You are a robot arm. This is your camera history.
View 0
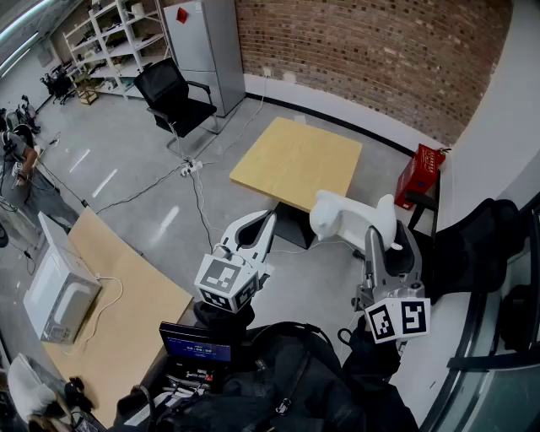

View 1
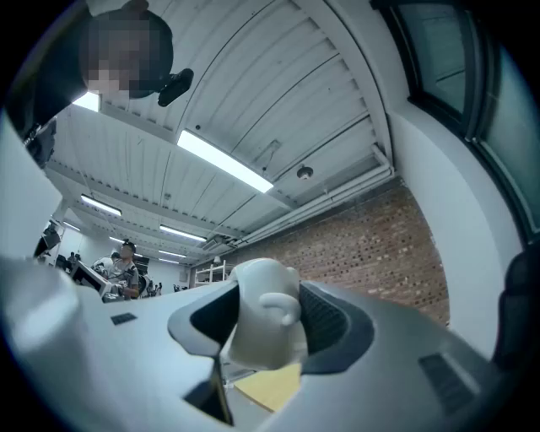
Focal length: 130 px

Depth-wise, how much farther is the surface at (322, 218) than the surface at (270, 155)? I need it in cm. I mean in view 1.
64cm
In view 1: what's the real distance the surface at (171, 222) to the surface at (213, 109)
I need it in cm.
299cm
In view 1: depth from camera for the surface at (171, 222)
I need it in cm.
282cm
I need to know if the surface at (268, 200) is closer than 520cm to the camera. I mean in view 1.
yes
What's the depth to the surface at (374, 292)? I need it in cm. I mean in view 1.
123cm
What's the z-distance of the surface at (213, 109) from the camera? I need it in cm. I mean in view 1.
98cm
